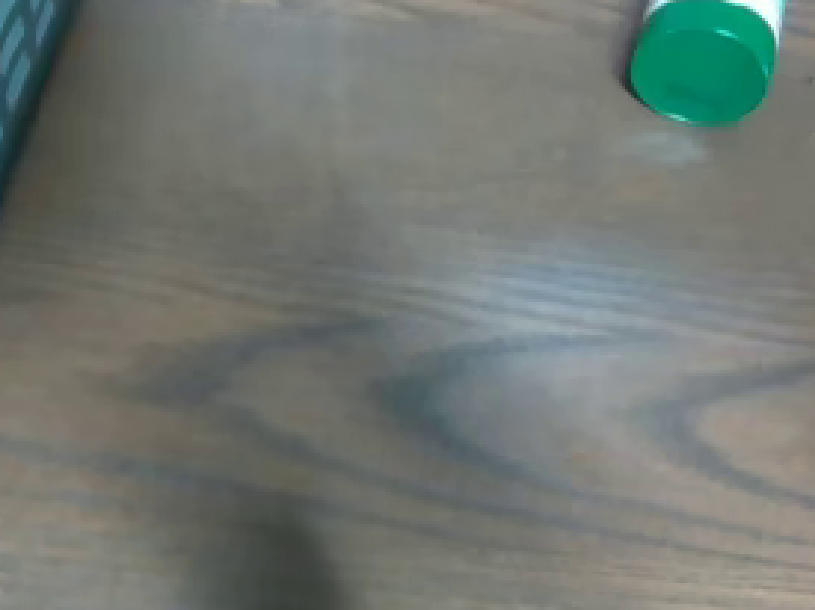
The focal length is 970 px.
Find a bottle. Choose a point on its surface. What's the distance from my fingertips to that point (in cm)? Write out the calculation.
Where the fingertips would meet: at (381, 569), depth ~ 9.5 cm
Bottle: at (715, 10), depth ~ 45.0 cm
Ahead = object depth - fingertip depth = 45.0 - 9.5 = 35.5 cm
Right of the fingertips ~ 15.3 cm
Down from the fingertips ~ -13.6 cm
Straight-line distance = sqrt(ahead**2 + right**2 + down**2) = sqrt(35.5**2 + 15.3**2 + (-13.6)**2) = 41.0 cm
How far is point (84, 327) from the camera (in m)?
0.409
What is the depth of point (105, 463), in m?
0.381
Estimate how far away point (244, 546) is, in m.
0.370
